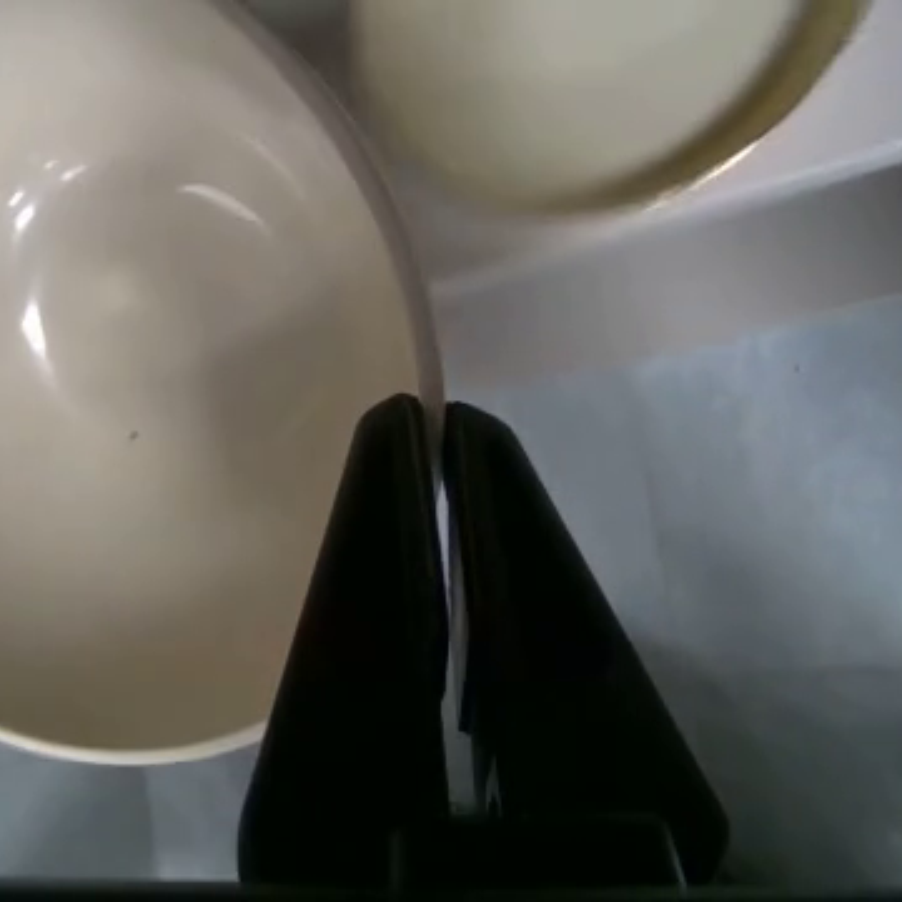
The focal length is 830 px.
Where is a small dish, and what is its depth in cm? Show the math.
Pixel: (577, 88)
Opposite edges: (369, 107), (795, 107)
Apparent span = 795 - 369 = 426 px
Actual span ≈ 14.4 cm
Distance from the camera = focal length * actual span / apparent span = 830 * 14.4 / 426 = 28.1 cm
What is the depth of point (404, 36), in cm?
30.4
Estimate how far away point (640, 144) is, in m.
0.266
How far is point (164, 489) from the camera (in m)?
0.197
